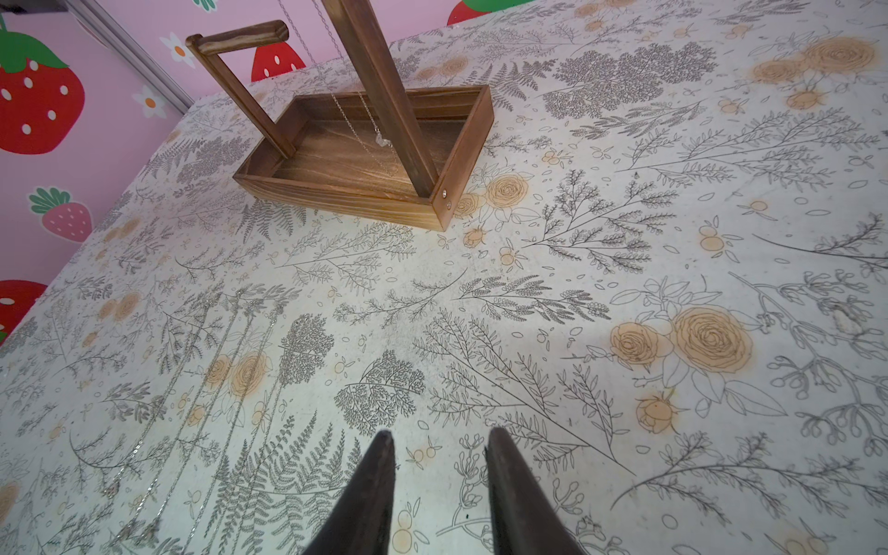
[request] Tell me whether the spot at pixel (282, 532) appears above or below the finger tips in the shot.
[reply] The spot at pixel (282, 532) appears below the finger tips in the shot.
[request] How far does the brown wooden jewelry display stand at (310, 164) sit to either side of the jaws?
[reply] Best guess: 0.179 metres left.
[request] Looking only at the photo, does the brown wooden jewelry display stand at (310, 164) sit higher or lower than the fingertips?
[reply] The brown wooden jewelry display stand at (310, 164) is higher in the photo.
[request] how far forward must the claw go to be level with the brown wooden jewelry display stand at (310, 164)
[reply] 0.377 metres from the fingertips.
